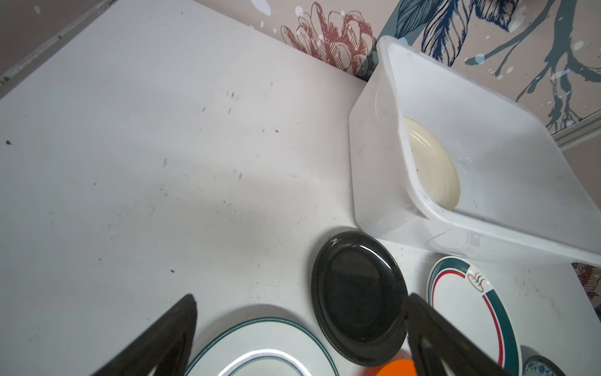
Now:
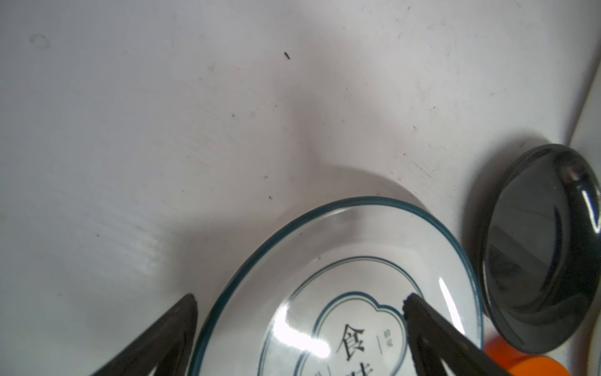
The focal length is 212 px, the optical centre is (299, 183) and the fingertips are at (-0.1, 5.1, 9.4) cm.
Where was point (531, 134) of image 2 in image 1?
[332, 228]
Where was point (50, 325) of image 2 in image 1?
out of view
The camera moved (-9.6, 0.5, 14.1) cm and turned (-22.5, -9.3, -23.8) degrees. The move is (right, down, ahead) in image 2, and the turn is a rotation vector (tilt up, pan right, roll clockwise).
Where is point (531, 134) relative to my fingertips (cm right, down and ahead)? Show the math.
Match in image 1: (332, 228)
Lens distortion: small
Without the rotation = (332, 228) rotated by (22.5, 9.3, 23.8) degrees = (363, 163)
Parallax in x = 363 - 531 = -168 px
Pixels from centre = 363 - 299 = 64 px
Depth = (focal length * move right - pixels from centre * move ahead) / parallax = (212 * (-9.6) - 64 * 14.1) / (-168) = (-2035.2 - 902.4) / (-168) = -2937.6 / (-168) = 17.5 cm
Right of the camera ~ 19.4 cm
Down from the camera ~ -3.8 cm
Offset = (right, down, depth) - fingertips = (19.4, -3.8, 17.5) - (-0.1, 5.1, 9.4) = (19.5, -8.9, 8.1) cm
Between the fingers? no
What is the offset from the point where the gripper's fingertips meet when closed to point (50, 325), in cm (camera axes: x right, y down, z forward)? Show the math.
Match in image 1: out of view, so can't triangulate
Depth ~ 8.9 cm
Right of the camera ~ -10.5 cm
Down from the camera ~ 5.6 cm
Offset = (right, down, depth) - fingertips = (-10.5, 5.6, 8.9) - (-0.1, 5.1, 9.4) = (-10.4, 0.5, -0.5) cm
Between the fingers? no
